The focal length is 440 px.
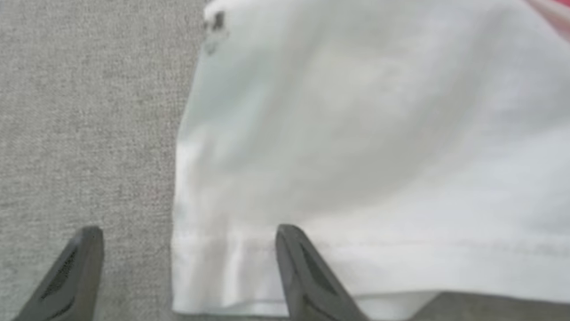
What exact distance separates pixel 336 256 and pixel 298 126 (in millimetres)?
33

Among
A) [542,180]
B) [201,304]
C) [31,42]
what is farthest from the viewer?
[31,42]

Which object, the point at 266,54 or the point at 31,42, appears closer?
the point at 266,54

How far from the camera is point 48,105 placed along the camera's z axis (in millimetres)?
131

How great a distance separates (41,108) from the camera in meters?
0.13

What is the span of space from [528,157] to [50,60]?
14.9 cm

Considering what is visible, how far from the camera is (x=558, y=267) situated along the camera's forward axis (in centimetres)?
11.1

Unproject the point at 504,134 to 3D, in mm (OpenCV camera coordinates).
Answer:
(54, -6, 122)

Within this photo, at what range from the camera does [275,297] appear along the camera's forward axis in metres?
0.10

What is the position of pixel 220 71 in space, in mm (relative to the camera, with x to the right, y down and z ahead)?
(-15, -20, 102)

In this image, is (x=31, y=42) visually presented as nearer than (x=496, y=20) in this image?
No

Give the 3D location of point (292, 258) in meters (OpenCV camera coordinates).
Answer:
(0.002, 0.021, 0.093)

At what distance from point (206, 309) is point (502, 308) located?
0.232ft

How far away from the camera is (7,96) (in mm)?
132

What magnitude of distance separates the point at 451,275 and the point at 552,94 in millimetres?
53

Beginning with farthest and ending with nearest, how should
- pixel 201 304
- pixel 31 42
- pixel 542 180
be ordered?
pixel 31 42 → pixel 542 180 → pixel 201 304

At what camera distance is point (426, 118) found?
116 millimetres

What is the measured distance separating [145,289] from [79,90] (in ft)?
0.25

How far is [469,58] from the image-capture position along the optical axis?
0.385ft

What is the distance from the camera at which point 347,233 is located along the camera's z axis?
112mm

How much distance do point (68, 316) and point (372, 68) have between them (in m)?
0.09

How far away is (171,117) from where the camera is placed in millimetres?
133

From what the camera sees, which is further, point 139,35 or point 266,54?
point 139,35
